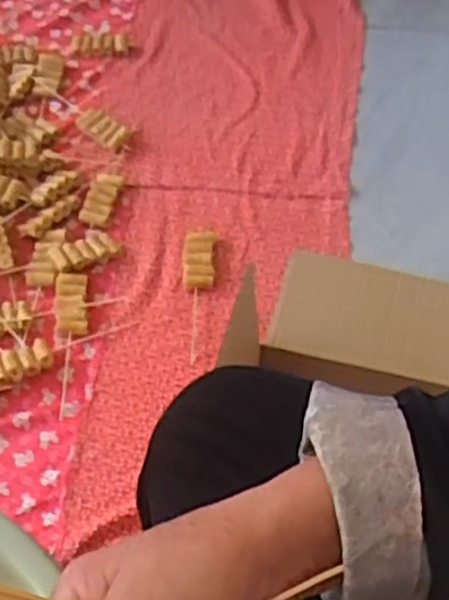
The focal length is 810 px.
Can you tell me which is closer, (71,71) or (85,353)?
(85,353)

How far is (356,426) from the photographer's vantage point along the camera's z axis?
338 mm

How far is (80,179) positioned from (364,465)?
3.201 ft

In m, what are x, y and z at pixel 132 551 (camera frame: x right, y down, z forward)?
(-0.036, 0.098, 0.307)

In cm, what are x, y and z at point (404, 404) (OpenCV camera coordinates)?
(7.8, 4.6, 35.2)

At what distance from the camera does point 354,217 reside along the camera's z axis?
122.6cm

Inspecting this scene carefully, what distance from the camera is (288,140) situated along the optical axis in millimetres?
1316

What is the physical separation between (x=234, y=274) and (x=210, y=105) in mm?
367

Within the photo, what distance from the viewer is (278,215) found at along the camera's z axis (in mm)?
1217

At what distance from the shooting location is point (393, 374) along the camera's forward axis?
91.2 centimetres

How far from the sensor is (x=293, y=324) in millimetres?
914

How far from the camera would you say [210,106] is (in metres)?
1.36

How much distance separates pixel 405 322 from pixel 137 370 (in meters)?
0.34

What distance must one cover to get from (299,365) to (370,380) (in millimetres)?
83

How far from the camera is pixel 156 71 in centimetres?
141.9

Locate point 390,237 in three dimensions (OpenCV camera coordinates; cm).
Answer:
(24.7, -9.1, 122.6)

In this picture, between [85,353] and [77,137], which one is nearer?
[85,353]

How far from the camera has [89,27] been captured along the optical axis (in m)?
1.49

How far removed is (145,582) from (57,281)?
81.7 centimetres

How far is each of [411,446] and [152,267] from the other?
2.746 feet
